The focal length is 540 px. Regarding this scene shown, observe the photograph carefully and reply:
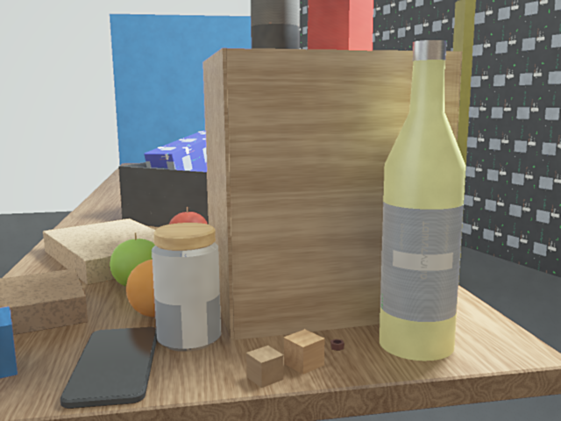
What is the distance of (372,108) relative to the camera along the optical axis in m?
0.559

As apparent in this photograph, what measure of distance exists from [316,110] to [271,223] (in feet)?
0.408

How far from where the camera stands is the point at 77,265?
0.775 metres

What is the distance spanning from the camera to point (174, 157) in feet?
3.518

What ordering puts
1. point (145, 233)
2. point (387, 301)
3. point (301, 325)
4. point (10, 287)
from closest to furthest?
point (387, 301), point (301, 325), point (10, 287), point (145, 233)

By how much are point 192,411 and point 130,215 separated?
72.9cm

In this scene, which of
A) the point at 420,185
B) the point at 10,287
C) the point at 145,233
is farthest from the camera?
the point at 145,233

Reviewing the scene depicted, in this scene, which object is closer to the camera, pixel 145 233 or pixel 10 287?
pixel 10 287

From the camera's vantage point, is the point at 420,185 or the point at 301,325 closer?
the point at 420,185

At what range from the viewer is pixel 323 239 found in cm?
57.5

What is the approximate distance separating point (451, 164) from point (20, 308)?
474 millimetres

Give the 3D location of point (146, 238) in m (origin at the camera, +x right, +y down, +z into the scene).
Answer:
(-0.214, 0.044, 0.862)

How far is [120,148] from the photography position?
2.243m

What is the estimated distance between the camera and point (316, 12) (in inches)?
23.30

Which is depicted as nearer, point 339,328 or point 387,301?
point 387,301

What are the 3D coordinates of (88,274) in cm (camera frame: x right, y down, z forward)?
(-26.7, 8.9, 74.7)

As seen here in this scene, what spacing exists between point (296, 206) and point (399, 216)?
109 millimetres

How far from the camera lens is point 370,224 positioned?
1.916 ft

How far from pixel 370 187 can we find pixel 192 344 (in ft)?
0.807

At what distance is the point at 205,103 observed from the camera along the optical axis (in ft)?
2.272

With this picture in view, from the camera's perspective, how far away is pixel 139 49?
7.156 feet

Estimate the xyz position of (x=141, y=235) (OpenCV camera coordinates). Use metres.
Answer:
(-0.227, 0.041, 0.879)

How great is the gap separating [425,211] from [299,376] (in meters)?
0.191
